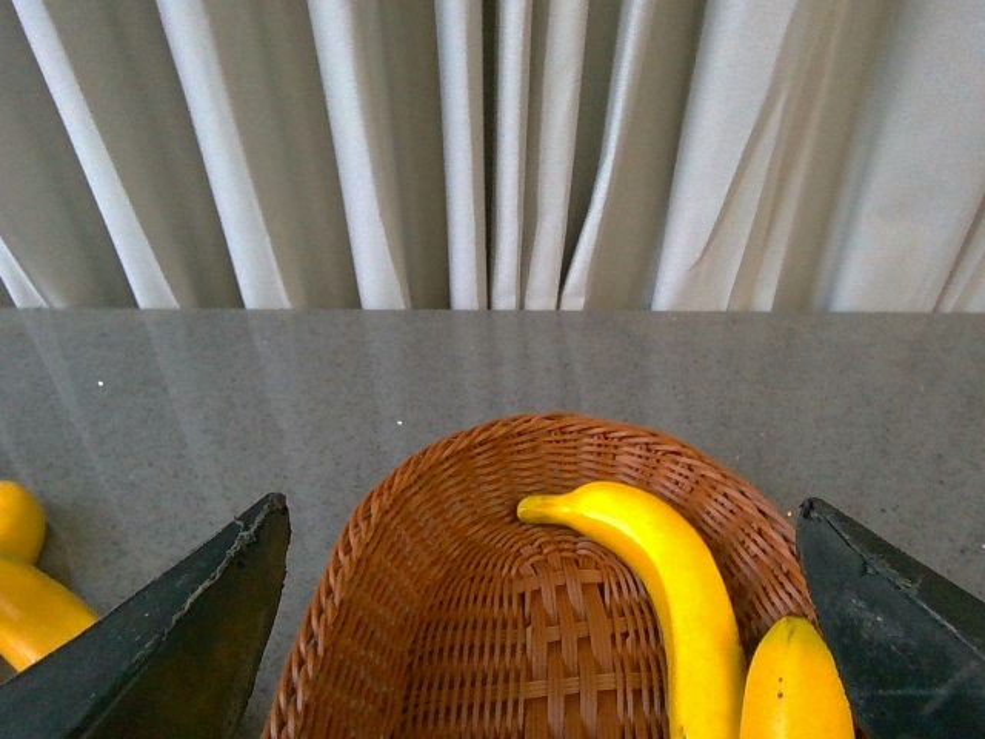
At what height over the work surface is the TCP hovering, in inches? 9.2 inches.
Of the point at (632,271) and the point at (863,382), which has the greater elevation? The point at (632,271).
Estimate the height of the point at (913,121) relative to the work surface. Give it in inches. 7.9 inches.
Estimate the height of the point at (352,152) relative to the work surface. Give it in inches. 6.9 inches.
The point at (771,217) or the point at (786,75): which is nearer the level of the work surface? The point at (771,217).
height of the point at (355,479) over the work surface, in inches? 0.0 inches.
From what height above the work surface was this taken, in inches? 12.1 inches.
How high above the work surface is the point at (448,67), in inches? 9.7 inches.
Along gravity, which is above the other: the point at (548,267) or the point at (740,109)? The point at (740,109).
